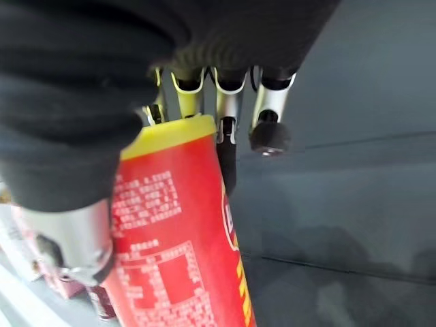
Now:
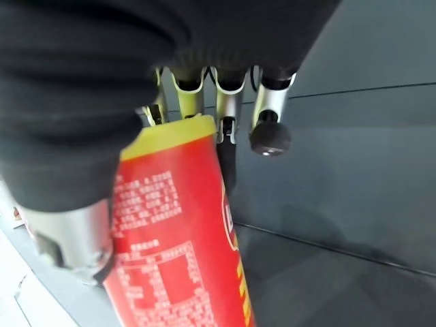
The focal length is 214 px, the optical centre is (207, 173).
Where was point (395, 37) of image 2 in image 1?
[312, 117]
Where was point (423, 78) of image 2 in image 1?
[336, 142]
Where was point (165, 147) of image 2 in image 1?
moved
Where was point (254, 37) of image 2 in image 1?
on the gripper
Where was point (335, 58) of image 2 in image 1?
hidden
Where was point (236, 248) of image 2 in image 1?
on the gripper
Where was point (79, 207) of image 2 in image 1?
on the gripper
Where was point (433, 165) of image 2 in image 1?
[358, 199]
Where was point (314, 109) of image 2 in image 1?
[271, 163]
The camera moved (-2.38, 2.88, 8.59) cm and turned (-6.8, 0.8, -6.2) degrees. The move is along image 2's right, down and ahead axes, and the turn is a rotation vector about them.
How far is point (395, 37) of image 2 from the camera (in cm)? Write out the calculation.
Match in image 1: (312, 117)
Lens distortion: small
Corrected for the turn = (312, 117) rotated by (6.8, -0.8, 6.2) degrees = (319, 102)
Parallax in x = 319 - 395 = -76 px
Pixels from centre = 319 - 207 = 112 px
Depth = (focal length * move right - pixels from centre * move ahead) / parallax = (214 * (-2.38) - 112 * 8.59) / (-76) = (-509.32 - 962.08) / (-76) = -1471.4 / (-76) = 19.4 cm
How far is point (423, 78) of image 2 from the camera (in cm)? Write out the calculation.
Match in image 1: (336, 142)
Lens distortion: small
Corrected for the turn = (336, 142) rotated by (6.8, -0.8, 6.2) degrees = (339, 130)
Parallax in x = 339 - 423 = -84 px
Pixels from centre = 339 - 207 = 132 px
Depth = (focal length * move right - pixels from centre * move ahead) / parallax = (214 * (-2.38) - 132 * 8.59) / (-84) = (-509.32 - 1133.88) / (-84) = -1643.2 / (-84) = 19.6 cm
